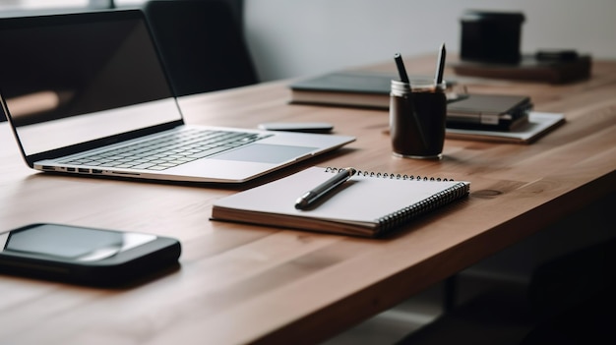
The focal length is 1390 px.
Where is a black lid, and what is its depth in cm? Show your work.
Pixel: (492, 16)
Endpoints: (462, 15), (523, 17)
Size in the image = √((523 − 462)² + (17 − 15)²) = 61 px
Actual size ≈ 9.3 cm
Distance from the camera = focal length × actual size ÷ size in the image = 1390 × 9.3 ÷ 61 = 211.9 cm
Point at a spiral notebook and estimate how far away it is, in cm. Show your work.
Pixel: (343, 202)
Endpoints: (212, 210), (467, 193)
Size in the image = √((467 − 212)² + (210 − 193)²) = 256 px
Actual size ≈ 21.3 cm
Distance from the camera = focal length × actual size ÷ size in the image = 1390 × 21.3 ÷ 256 = 115.7 cm
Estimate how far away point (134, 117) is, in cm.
147.5
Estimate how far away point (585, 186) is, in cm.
126.7
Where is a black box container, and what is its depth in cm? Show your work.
Pixel: (491, 36)
Endpoints: (462, 36), (520, 36)
Size in the image = 520 − 462 = 58 px
Actual size ≈ 8.9 cm
Distance from the camera = focal length × actual size ÷ size in the image = 1390 × 8.9 ÷ 58 = 213.3 cm
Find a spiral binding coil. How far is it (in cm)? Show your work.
Pixel: (416, 206)
Endpoints: (325, 170), (467, 193)
Size in the image = √((467 − 325)² + (193 − 170)²) = 144 px
Actual size ≈ 11.9 cm
Distance from the camera = focal length × actual size ÷ size in the image = 1390 × 11.9 ÷ 144 = 114.9 cm
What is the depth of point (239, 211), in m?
1.14
